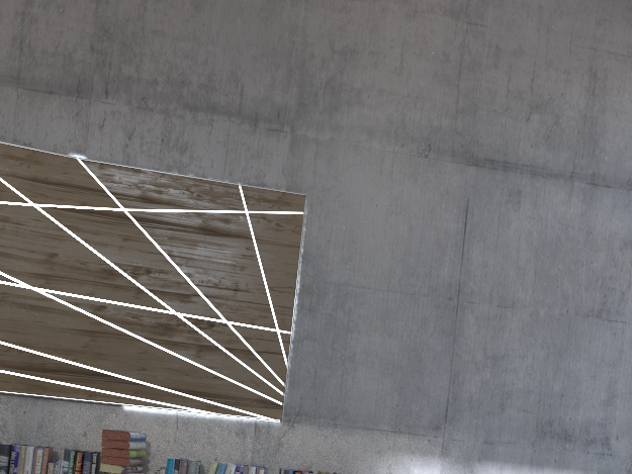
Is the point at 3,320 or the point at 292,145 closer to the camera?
the point at 3,320

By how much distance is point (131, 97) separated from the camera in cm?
610

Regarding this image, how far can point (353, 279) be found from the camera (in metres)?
6.05

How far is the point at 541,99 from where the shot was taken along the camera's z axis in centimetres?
645

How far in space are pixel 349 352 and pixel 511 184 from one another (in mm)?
1653

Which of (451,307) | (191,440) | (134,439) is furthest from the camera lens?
(451,307)

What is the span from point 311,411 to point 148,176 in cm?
184

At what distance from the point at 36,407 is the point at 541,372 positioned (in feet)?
11.1

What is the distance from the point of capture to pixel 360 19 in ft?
21.0

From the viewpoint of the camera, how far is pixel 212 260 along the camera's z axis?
5.93 m

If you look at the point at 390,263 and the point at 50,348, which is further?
the point at 390,263

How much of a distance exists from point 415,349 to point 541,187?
1.47 m

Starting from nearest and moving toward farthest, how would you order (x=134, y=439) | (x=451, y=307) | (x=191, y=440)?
(x=134, y=439) → (x=191, y=440) → (x=451, y=307)

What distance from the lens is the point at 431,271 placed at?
20.1 ft

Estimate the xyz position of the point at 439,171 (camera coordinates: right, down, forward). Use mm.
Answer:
(853, -446, 6262)

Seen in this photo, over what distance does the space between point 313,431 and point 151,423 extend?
1056mm

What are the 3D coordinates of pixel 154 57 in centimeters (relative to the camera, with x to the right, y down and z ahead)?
(-103, -113, 617)

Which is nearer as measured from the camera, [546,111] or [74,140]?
[74,140]

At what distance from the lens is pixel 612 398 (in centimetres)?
611

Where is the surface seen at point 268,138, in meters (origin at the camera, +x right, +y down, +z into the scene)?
(-0.31, -0.63, 6.16)

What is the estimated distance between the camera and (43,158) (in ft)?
19.2

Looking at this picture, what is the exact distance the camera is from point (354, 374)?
592cm

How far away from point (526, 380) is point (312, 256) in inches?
67.5
